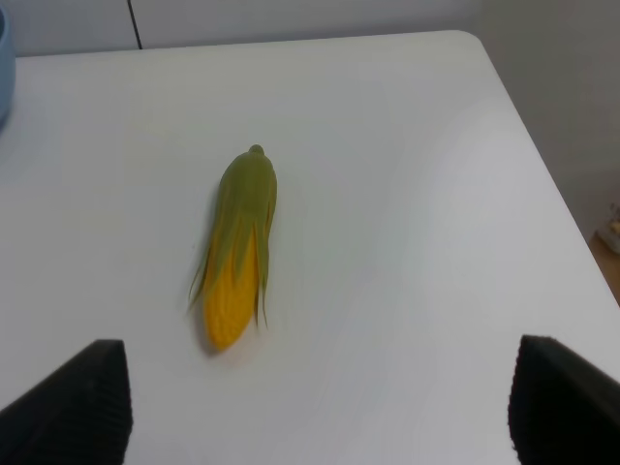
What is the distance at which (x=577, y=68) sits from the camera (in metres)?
0.774

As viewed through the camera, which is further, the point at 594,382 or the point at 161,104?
the point at 161,104

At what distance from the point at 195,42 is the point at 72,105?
15.4 cm

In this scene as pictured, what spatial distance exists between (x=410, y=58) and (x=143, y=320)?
1.345ft

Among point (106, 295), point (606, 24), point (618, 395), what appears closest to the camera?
point (618, 395)

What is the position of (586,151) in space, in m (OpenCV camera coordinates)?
(0.437, -0.133, 0.924)

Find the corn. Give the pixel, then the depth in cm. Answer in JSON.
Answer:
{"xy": [238, 253], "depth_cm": 42.8}

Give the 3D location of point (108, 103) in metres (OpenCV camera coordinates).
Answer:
(-0.204, -0.136, 0.601)

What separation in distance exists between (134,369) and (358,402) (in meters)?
0.159

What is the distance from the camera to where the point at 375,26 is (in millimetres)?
680

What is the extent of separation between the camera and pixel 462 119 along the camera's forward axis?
0.583 m

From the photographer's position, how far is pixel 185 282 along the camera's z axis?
0.461 meters

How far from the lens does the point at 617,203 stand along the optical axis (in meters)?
1.040

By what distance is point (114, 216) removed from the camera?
1.651 feet

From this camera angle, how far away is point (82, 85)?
24.44 inches

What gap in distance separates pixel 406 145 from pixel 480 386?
0.248m

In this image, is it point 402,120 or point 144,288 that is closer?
point 144,288

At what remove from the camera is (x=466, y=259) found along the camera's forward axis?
0.472 m
